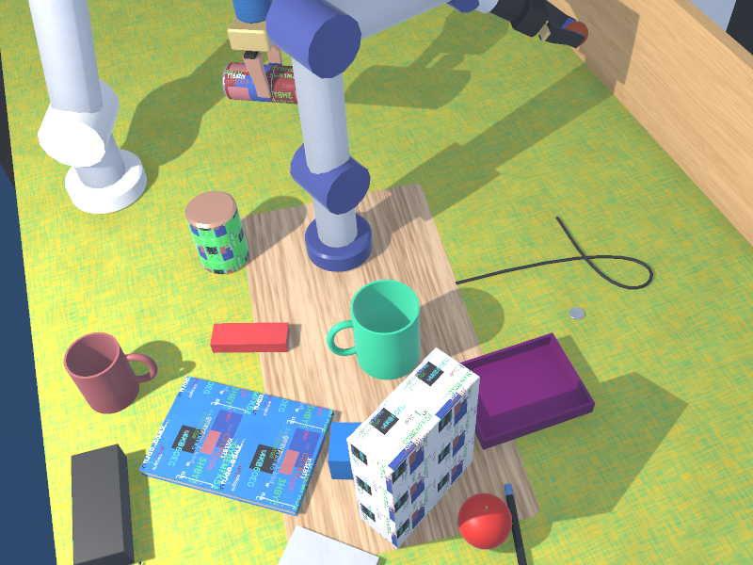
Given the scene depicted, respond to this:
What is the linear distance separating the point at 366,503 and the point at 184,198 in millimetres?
644

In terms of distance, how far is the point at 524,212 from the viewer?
1.24 metres

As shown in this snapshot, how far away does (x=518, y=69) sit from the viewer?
1467mm

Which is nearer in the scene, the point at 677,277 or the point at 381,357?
the point at 381,357

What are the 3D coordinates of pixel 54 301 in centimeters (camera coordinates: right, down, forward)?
(-48.0, 2.9, 117.6)

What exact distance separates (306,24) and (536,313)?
1.667 ft

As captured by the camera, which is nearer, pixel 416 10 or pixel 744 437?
pixel 744 437

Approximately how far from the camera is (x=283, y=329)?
3.601 feet

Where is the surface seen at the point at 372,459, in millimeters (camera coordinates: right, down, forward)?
(-4, 172, 772)

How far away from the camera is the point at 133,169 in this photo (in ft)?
4.26

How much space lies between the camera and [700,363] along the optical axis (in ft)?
3.45

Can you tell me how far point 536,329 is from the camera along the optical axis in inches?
43.29

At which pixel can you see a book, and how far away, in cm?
(239, 444), 99.7 cm

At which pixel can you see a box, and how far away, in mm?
(414,445), 778 mm

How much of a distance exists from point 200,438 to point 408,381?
0.33 metres

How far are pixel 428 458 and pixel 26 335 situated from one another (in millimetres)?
1243

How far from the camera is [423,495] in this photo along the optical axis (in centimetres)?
88.6

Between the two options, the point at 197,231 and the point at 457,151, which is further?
the point at 457,151

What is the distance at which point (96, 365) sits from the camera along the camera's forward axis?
106.9 cm
